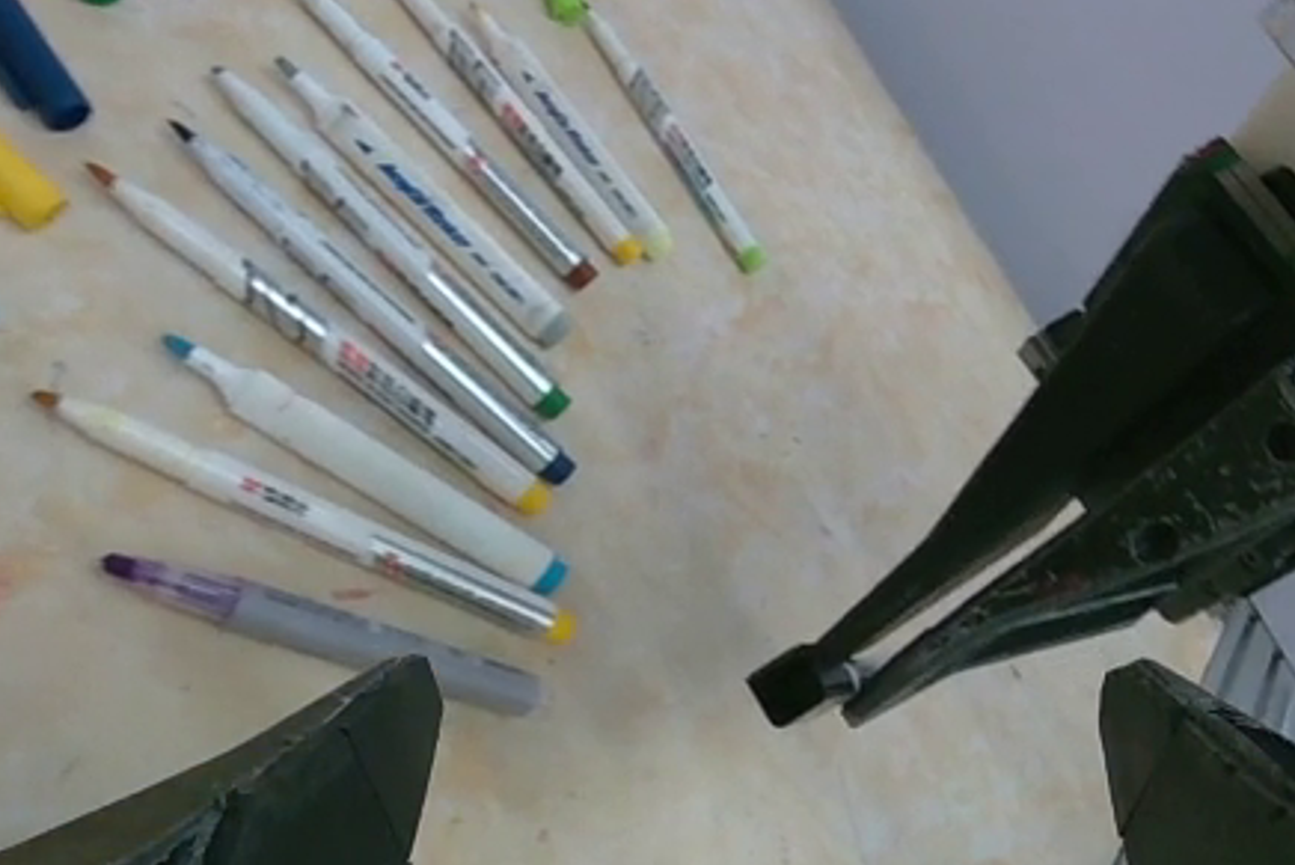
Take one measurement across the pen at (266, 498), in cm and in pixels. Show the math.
Real size ≈ 13.1 cm
Edges: (34, 394), (568, 633)
Size in the image = sqrt((568 - 34)^2 + (633 - 394)^2) = 585 px
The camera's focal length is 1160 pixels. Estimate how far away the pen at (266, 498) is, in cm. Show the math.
Distance from the camera = focal length * real size / size in the image = 1160 * 13.1 / 585 = 26.0 cm
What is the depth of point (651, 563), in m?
0.36
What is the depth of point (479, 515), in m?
0.30
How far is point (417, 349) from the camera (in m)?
0.31
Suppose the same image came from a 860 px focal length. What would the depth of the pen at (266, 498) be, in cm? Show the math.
Distance from the camera = focal length * real size / size in the image = 860 * 13.1 / 585 = 19.3 cm
